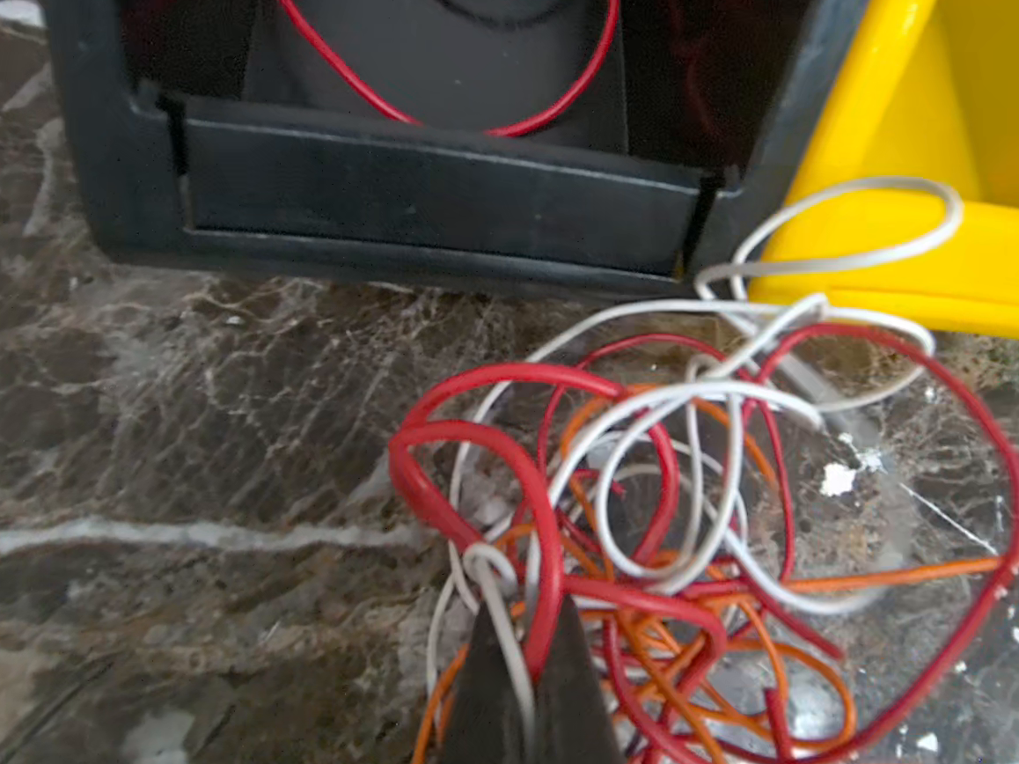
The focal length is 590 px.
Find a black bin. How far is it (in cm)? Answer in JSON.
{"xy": [238, 160], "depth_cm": 9.6}
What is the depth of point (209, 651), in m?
0.111
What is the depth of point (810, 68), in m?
0.097
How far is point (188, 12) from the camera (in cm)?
10.5
